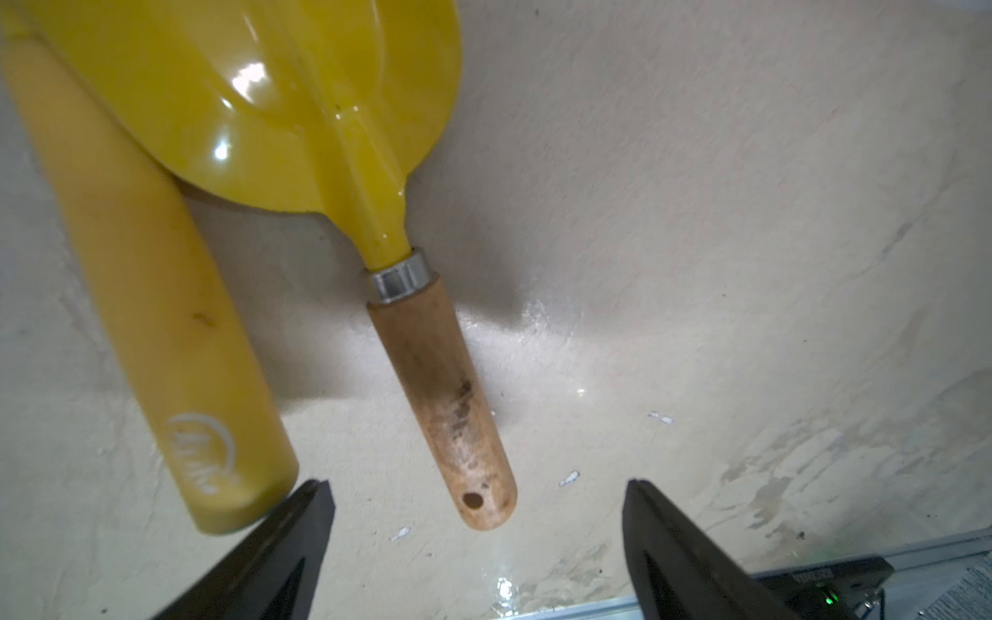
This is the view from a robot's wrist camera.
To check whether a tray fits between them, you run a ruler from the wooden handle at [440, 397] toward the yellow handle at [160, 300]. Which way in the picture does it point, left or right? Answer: Left
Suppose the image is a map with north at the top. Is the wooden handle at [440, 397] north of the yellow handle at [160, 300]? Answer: No
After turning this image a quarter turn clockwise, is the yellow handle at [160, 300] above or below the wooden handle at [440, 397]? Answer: Above
